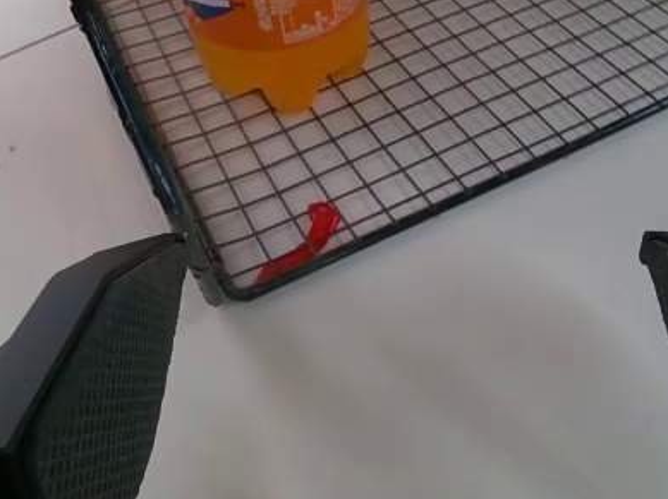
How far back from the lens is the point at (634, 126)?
21.6 cm
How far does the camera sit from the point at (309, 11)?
20.5 cm
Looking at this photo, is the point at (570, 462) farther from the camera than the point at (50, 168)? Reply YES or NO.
NO
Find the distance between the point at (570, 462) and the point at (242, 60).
15.4 cm
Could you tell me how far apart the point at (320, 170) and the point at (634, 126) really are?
10.4 cm
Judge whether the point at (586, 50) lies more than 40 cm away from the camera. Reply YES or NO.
NO
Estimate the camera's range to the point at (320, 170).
22.3 cm
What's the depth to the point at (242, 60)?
22.3 cm
